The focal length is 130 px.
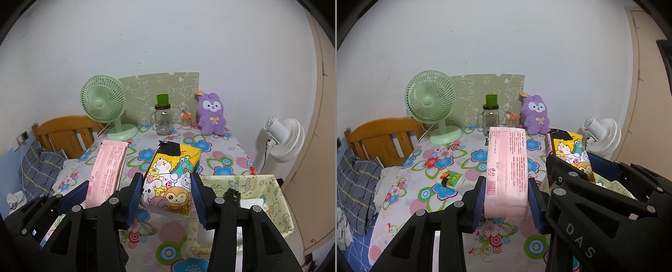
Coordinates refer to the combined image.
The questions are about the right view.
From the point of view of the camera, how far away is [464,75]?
0.59 metres

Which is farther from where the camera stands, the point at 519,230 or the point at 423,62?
the point at 423,62

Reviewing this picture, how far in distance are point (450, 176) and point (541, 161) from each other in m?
0.31

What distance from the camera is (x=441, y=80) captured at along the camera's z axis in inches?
15.52

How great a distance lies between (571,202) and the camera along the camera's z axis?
2.00 inches

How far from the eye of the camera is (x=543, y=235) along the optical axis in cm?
20.9

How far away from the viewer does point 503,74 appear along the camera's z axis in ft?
2.05

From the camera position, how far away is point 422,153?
46.3 centimetres

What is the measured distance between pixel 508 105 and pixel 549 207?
68.0 cm

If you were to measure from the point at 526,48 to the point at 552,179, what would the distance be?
68.8 centimetres

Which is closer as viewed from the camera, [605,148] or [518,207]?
[518,207]

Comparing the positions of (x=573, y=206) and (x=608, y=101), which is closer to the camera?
(x=573, y=206)

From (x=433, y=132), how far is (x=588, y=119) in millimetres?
896

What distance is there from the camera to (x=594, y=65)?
63.7cm

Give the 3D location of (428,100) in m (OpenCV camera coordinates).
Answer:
(-0.271, -0.134, 0.398)

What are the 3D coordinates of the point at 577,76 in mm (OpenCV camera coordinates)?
(461, -390, 671)

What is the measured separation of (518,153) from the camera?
0.13 m

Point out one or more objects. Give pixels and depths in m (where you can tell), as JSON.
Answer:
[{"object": "flowered table", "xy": [445, 155], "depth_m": 0.465}, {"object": "wooden headboard", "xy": [383, 138]}, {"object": "yellow pack", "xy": [570, 150], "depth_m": 0.131}, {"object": "small colourful pack", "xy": [449, 178], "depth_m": 0.327}, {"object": "long pink tissue pack", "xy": [506, 170], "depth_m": 0.116}]
